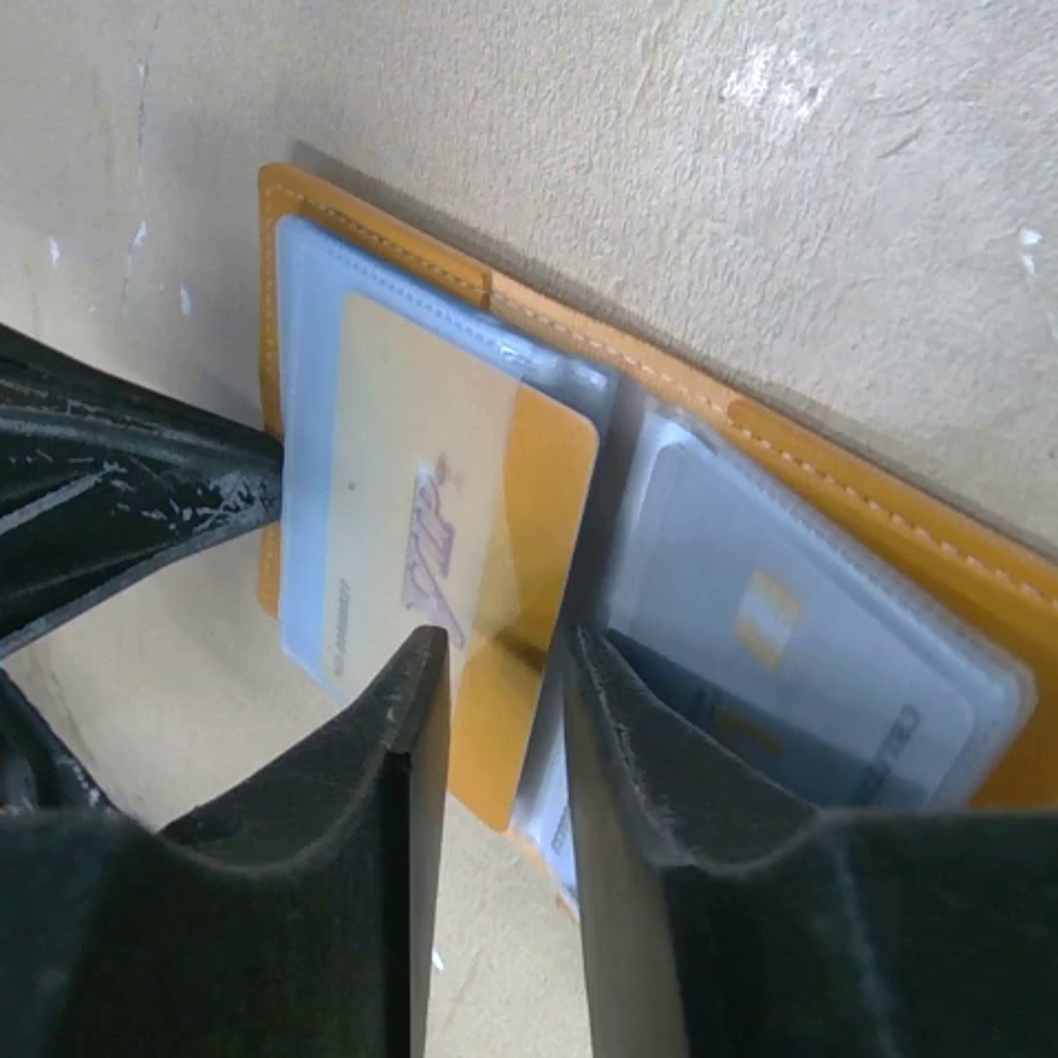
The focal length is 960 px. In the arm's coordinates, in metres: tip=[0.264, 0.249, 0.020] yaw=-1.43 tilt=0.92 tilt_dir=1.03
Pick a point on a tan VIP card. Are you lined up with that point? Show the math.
Tan VIP card: pixel (461, 463)
Going straight down, the gripper lands at: (517, 637)
Gap right in the image ≈ -0.011 m
Gap up in the image ≈ 0.027 m
Image right, in the arm's axes = (cos(yaw), sin(yaw)) = (cos(-1.43), sin(-1.43)) = (0.140, -0.990)
Image up, in the arm's axes = (-sin(yaw), cos(yaw)) = (0.990, 0.140)
Move = gap right * image right + gap up * image up = -0.011 * (0.140, -0.990) + 0.027 * (0.990, 0.140) = (0.025, 0.015) m
Goal = tip + move = (0.264, 0.249) + (0.025, 0.015) = (0.289, 0.264) m
Distance to move = sqrt(0.025^2 + 0.015^2) = 0.029 m
Lined up (within 0.02 m)? 0.029 >= 0.02, so no
